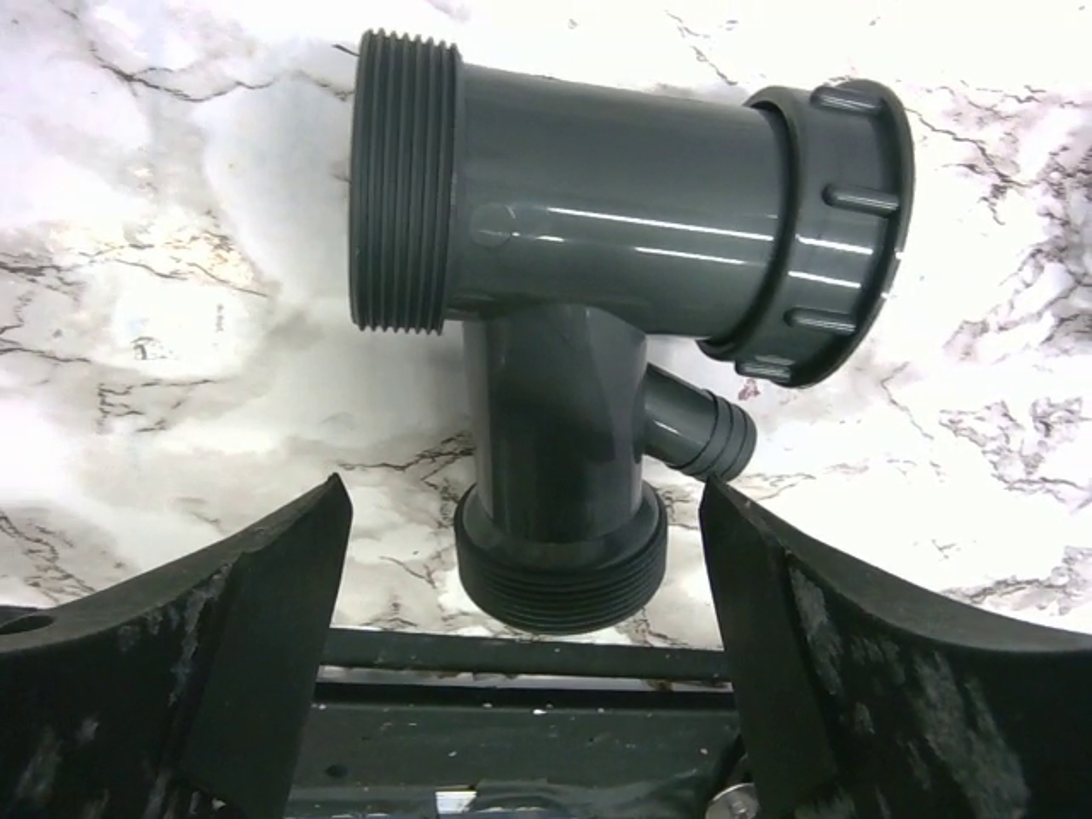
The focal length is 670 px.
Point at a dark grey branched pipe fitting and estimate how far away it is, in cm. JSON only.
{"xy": [570, 220], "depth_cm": 11.9}
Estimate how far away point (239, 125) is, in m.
0.15
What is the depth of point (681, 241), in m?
0.12
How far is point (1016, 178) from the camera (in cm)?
20.2
